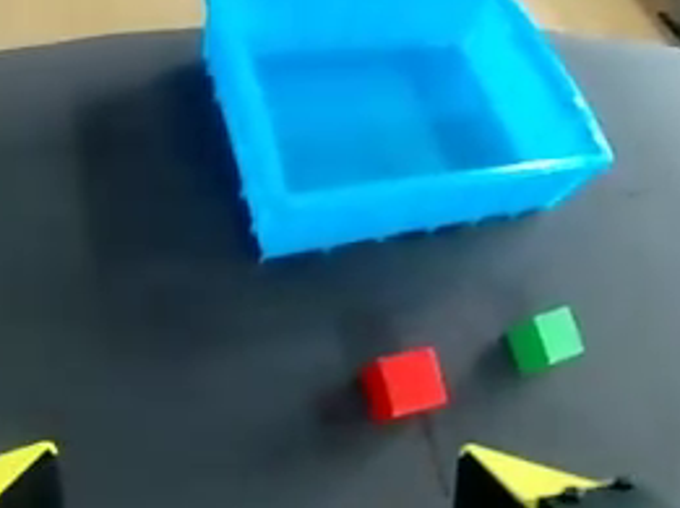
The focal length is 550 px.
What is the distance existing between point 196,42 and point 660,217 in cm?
40.1

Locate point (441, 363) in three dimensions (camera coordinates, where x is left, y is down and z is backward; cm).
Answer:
(-5.8, 6.1, -30.4)

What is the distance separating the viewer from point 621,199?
1.346 ft

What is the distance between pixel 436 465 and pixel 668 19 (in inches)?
109.36

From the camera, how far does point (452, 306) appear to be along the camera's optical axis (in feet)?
1.054

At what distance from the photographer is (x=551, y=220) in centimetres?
37.4

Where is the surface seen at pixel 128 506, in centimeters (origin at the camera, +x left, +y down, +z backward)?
(9.6, 12.1, -22.6)

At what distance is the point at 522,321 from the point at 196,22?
1.316 m

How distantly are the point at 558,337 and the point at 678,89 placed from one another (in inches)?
16.80

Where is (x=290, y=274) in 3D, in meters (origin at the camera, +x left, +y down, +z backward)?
(0.027, 0.011, -0.302)

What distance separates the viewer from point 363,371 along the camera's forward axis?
0.936 feet

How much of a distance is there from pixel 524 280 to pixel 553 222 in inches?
2.31

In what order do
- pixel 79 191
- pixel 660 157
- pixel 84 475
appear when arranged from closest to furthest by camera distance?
pixel 84 475 < pixel 79 191 < pixel 660 157

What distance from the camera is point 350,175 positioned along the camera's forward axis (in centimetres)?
33.7

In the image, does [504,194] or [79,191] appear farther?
[504,194]

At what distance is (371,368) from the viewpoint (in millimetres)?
277

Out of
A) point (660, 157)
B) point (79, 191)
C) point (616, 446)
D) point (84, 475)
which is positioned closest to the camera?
point (84, 475)

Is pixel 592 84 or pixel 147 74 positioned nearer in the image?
pixel 147 74

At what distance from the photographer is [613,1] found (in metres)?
2.093

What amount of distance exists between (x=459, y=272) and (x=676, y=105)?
39.3 cm

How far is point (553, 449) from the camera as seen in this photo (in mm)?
301

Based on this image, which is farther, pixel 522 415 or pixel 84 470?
pixel 522 415

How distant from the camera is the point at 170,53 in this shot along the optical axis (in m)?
0.347
